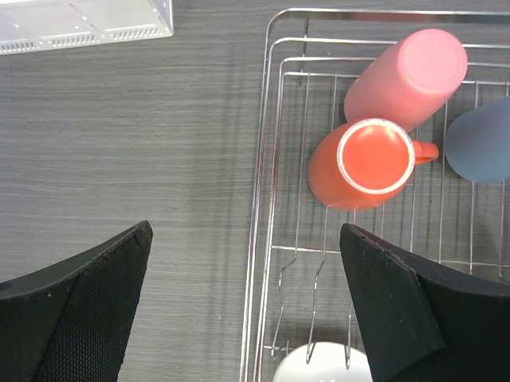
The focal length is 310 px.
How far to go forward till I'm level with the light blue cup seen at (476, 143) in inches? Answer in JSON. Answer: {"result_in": 5.0}
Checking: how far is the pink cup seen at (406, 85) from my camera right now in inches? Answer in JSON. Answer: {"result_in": 9.0}
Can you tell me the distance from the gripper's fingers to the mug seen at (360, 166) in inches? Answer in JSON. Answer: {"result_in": 4.7}
